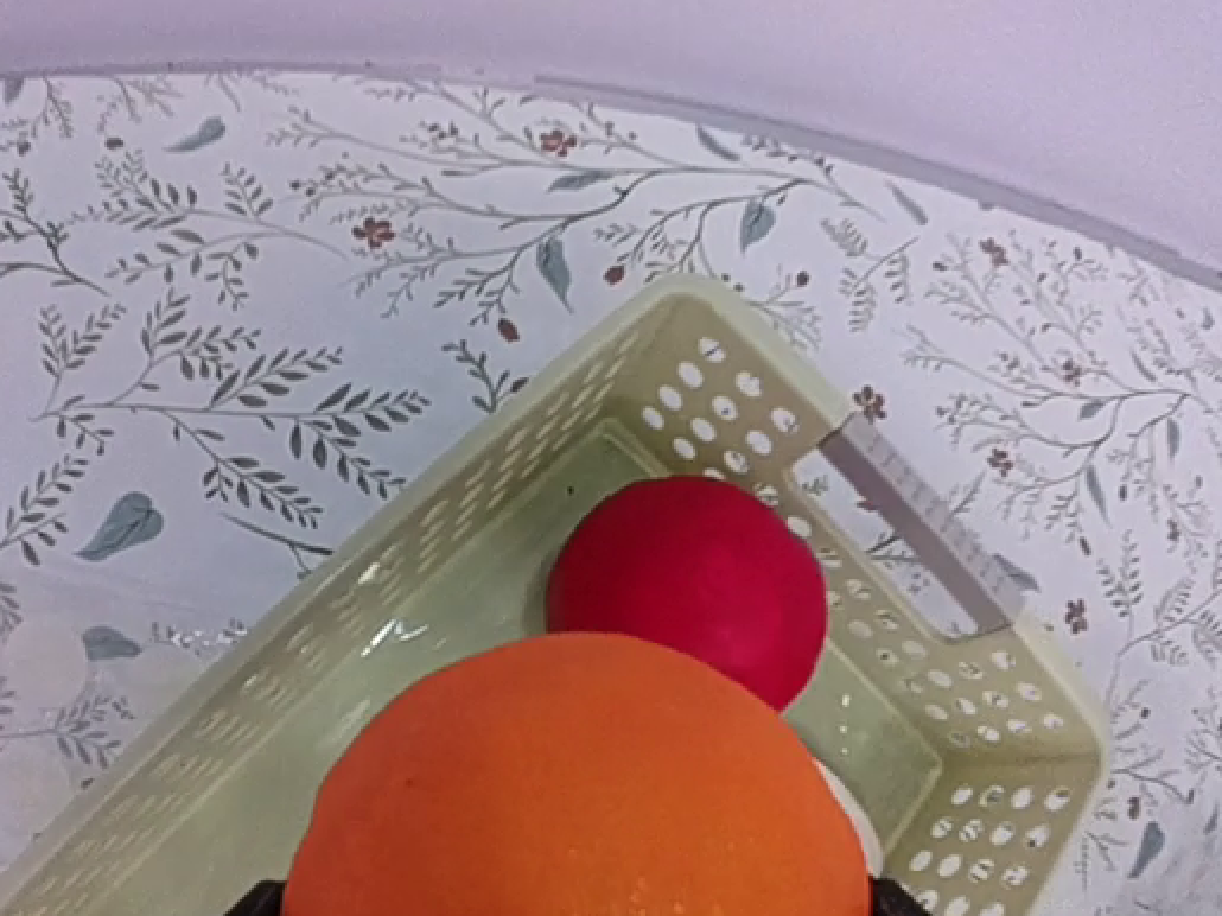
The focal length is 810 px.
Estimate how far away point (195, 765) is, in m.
0.186
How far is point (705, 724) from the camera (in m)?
0.082
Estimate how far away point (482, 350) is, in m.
0.288
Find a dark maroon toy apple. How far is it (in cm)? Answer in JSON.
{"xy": [686, 565], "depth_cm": 20.2}
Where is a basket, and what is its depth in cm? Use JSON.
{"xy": [966, 743], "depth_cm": 26.5}
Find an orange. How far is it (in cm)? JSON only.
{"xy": [575, 848], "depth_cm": 6.9}
